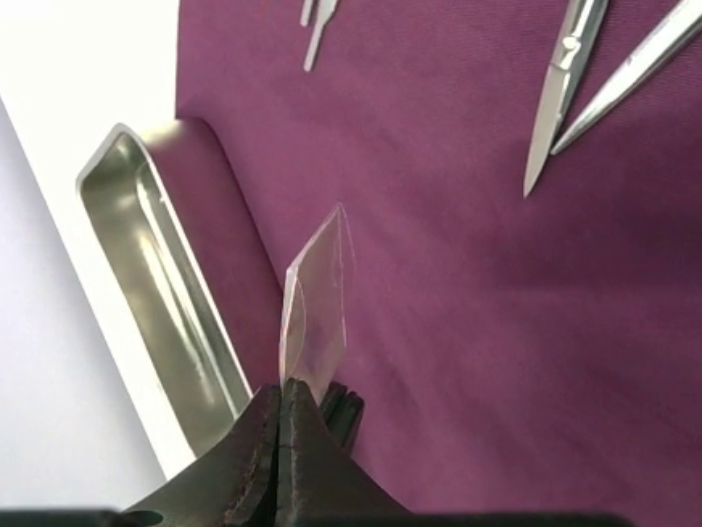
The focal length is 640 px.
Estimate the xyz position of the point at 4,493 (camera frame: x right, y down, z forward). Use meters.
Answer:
(-0.392, 0.260, 0.673)

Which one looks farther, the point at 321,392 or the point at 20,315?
the point at 20,315

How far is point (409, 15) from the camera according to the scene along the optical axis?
0.216 meters

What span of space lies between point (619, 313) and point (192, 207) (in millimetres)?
208

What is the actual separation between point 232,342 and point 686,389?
209mm

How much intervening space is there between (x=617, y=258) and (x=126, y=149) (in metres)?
0.294

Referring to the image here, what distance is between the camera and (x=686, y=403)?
0.189 m

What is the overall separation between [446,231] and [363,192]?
45mm

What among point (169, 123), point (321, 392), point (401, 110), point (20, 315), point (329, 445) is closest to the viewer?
point (329, 445)

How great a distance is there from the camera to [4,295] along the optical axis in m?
0.686

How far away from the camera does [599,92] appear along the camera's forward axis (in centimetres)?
17.6

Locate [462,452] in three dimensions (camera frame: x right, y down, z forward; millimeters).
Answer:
(50, 84, 281)

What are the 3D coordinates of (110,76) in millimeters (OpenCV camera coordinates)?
(-162, -125, 425)

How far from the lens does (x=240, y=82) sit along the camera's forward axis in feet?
1.010

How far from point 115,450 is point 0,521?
0.796 metres

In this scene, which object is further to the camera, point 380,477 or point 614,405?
point 380,477

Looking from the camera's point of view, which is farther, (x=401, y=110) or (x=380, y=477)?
(x=380, y=477)

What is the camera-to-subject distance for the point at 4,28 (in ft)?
1.852

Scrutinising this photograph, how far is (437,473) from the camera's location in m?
0.303

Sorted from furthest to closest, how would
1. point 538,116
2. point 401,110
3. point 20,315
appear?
1. point 20,315
2. point 401,110
3. point 538,116

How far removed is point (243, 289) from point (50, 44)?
0.299 meters

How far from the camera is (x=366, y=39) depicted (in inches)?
9.25

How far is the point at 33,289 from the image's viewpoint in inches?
27.75
